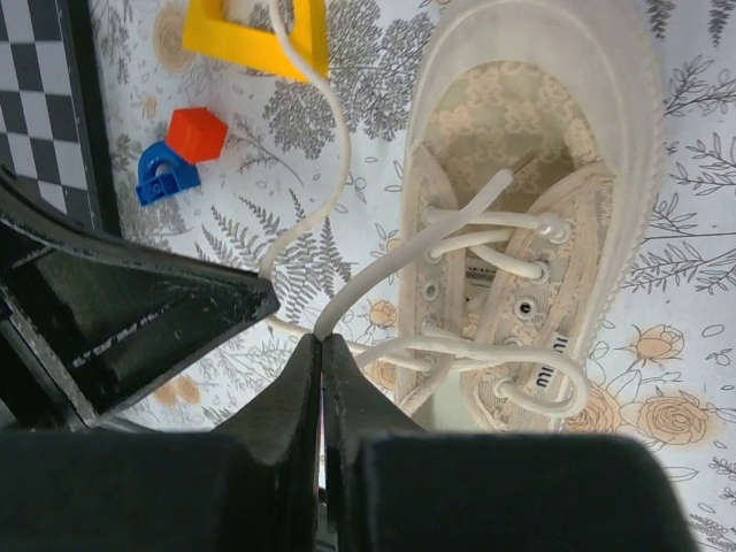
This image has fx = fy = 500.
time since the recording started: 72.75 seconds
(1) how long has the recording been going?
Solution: 72.75 seconds
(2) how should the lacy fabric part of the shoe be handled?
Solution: gently, so the lace doesn't snag or tear
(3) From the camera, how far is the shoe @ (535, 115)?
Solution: about 7.4 in
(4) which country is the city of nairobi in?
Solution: nairobi is in kenya.
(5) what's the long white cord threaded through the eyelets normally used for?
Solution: fastening a shoe
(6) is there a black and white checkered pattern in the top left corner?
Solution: yes, there is
